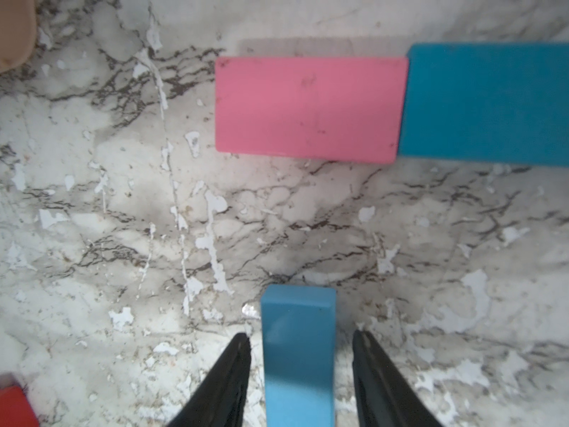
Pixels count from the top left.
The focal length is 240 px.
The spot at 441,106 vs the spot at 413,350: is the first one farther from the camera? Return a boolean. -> false
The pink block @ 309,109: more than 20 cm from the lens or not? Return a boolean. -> false
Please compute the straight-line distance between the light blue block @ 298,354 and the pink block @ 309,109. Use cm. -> 8.2 cm
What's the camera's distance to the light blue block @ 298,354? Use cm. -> 9.1 cm
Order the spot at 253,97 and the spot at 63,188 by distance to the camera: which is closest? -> the spot at 253,97
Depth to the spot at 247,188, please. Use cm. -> 10.0 cm
